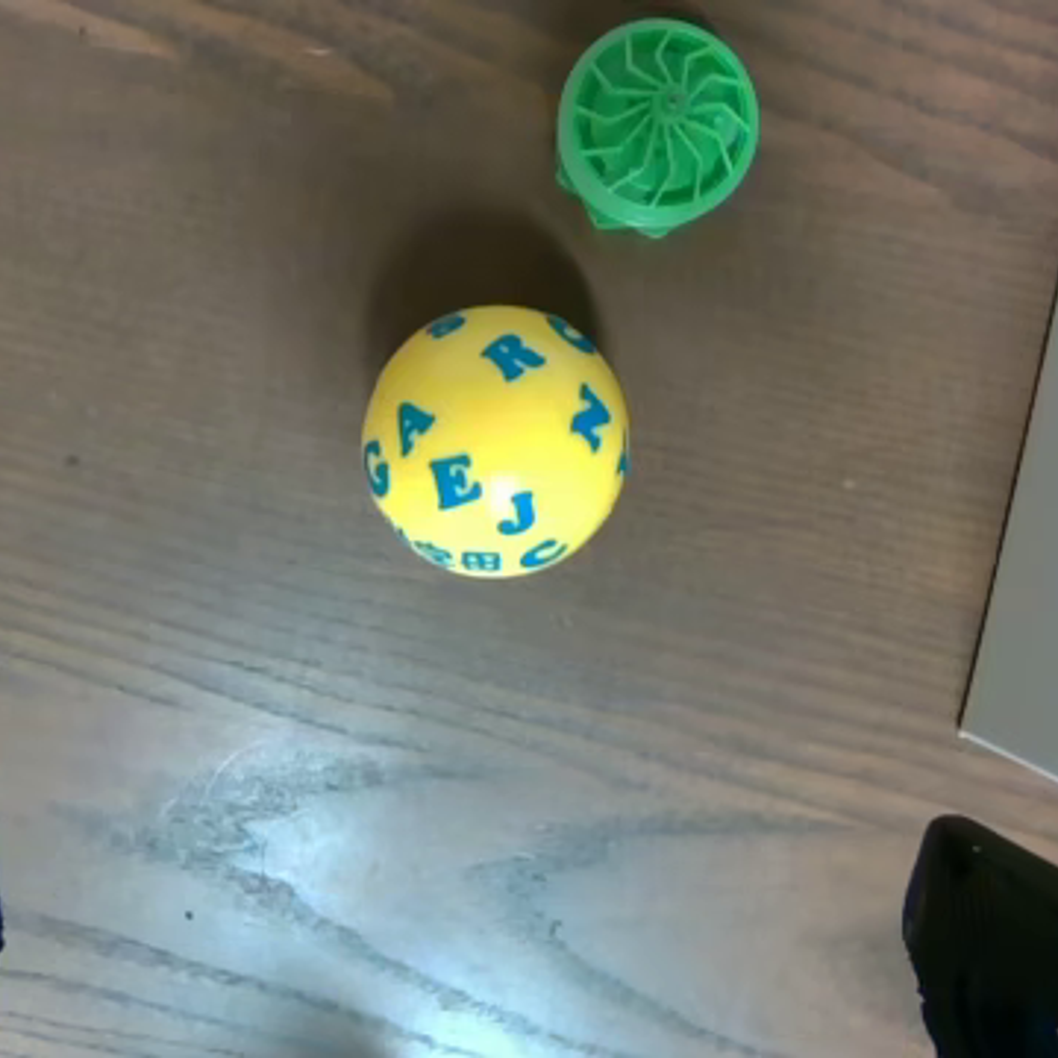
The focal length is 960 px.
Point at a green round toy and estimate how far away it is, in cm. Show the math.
Position in the image: (656, 119)
Opposite edges: (559, 127), (756, 127)
Size in pixels = 756 - 559 = 197 px
Physical size ≈ 5.0 cm
Depth = focal length × physical size / size in pixels = 960 × 5.0 / 197 = 24.4 cm
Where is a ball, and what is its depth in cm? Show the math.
Position in the image: (495, 442)
Opposite edges: (496, 307), (496, 577)
Size in pixels = 577 - 307 = 270 px
Physical size ≈ 6.2 cm
Depth = focal length × physical size / size in pixels = 960 × 6.2 / 270 = 22.0 cm
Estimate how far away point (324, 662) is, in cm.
27.4
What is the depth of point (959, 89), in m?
0.268
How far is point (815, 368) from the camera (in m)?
0.272
